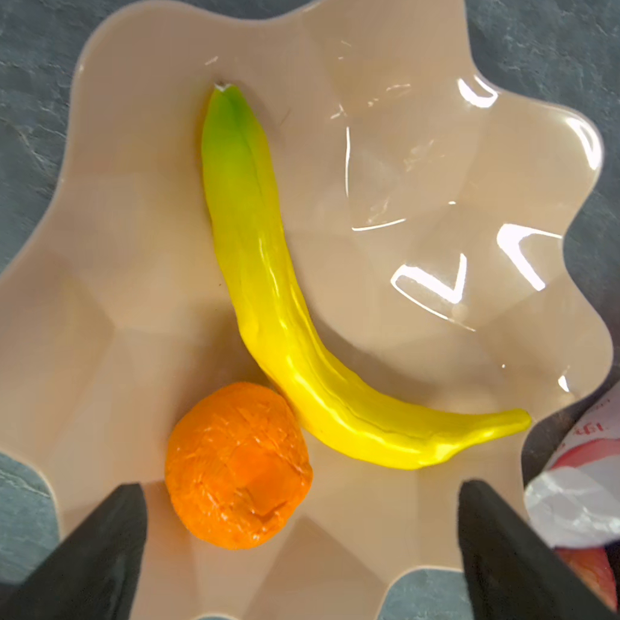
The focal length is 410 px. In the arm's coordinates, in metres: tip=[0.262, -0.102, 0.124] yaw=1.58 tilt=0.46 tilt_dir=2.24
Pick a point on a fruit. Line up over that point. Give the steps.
Fruit: pixel (239, 474)
Going straight down, the gripper lands at: (208, 353)
Gap right in the picture ≈ 0.002 m
Gap up in the picture ≈ -0.029 m
Picture right, in the arm's axes = (cos(yaw), sin(yaw)) = (cos(1.58), sin(1.58)) = (-0.009, 1.000)
Picture up, in the arm's axes = (-sin(yaw), cos(yaw)) = (-1.000, -0.009)
Move = gap right × picture right + gap up × picture up = 0.002 × (-0.009, 1.000) + (-0.029) × (-1.000, -0.009) = (0.029, 0.002) m
Goal = tip + move = (0.262, -0.102) + (0.029, 0.002) = (0.291, -0.100) m
Distance to move = √(0.029² + 0.002²) = 0.029 m
Already lined up (within 0.02 m)? 0.029 ≥ 0.02, so no
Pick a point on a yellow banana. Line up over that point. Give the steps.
Yellow banana: pixel (396, 434)
Going straight down, the gripper lands at: (208, 353)
Gap right in the picture ≈ 0.074 m
Gap up in the picture ≈ -0.032 m
Picture right, in the arm's axes = (cos(yaw), sin(yaw)) = (cos(1.58), sin(1.58)) = (-0.009, 1.000)
Picture up, in the arm's axes = (-sin(yaw), cos(yaw)) = (-1.000, -0.009)
Move = gap right × picture right + gap up × picture up = 0.074 × (-0.009, 1.000) + (-0.032) × (-1.000, -0.009) = (0.031, 0.074) m
Goal = tip + move = (0.262, -0.102) + (0.031, 0.074) = (0.293, -0.028) m
Distance to move = √(0.031² + 0.074²) = 0.080 m
Already lined up (within 0.02 m)? 0.080 ≥ 0.02, so no
